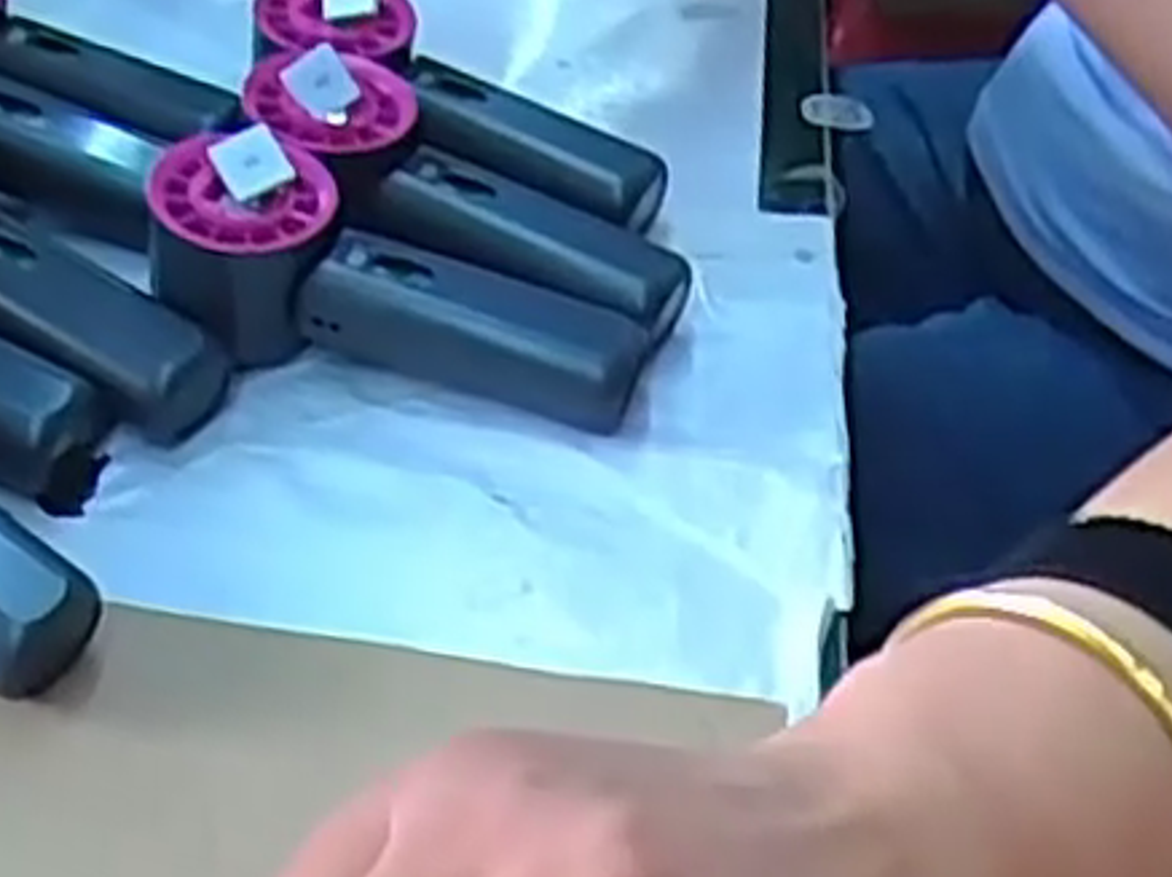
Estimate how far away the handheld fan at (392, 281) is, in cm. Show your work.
Edge pixels: (145, 186), (614, 430)
True size ≈ 16.1 cm
Size in pixels = √((614 − 145)² + (430 − 186)²) = 529 px
Focal length ≈ 1790 px
Distance from the camera = focal length × true size ÷ size in pixels = 1790 × 16.1 ÷ 529 = 54.5 cm
